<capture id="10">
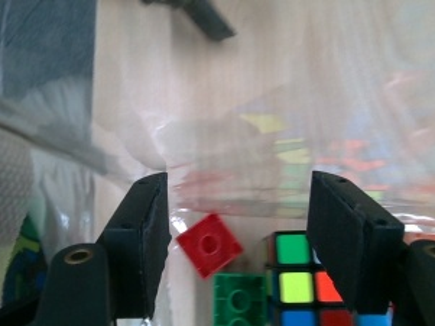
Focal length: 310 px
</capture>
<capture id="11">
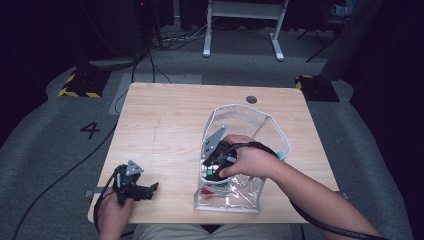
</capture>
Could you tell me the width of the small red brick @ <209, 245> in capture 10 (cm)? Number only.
3.1
